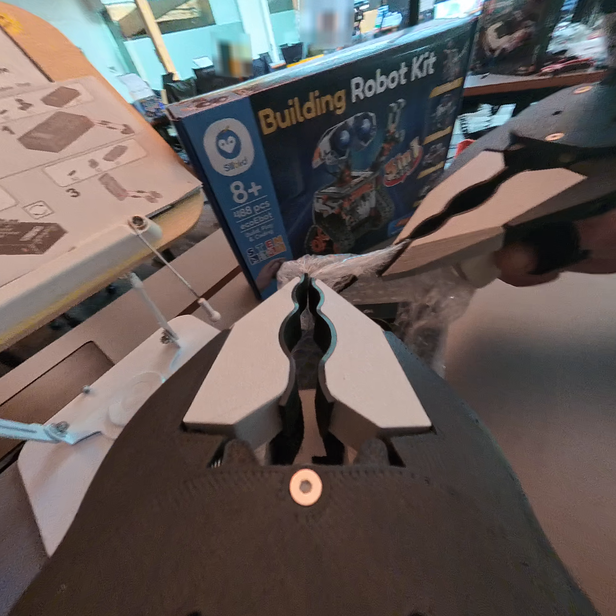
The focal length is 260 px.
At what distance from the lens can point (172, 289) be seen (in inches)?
17.46

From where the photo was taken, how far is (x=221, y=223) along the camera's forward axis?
275 millimetres

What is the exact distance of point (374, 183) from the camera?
329mm

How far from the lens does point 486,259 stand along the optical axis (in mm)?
158

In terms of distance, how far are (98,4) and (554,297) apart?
797.5 cm

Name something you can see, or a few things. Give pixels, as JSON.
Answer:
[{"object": "clear plastic bag", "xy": [336, 263]}]

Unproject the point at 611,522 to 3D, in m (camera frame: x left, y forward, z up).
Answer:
(-0.187, 0.160, -0.132)

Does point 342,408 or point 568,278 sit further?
point 568,278

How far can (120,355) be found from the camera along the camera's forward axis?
0.355 m

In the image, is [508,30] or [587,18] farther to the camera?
[587,18]

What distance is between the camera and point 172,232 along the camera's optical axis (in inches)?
8.56

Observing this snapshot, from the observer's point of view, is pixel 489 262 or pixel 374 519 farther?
pixel 489 262

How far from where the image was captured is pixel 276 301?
112 millimetres

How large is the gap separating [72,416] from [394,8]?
640.5 centimetres

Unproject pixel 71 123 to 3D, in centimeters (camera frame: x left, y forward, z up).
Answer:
(18.3, 20.0, 14.3)

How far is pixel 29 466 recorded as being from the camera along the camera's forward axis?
0.859ft

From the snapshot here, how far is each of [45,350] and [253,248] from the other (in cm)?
37.7

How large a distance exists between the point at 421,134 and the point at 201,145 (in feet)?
0.848
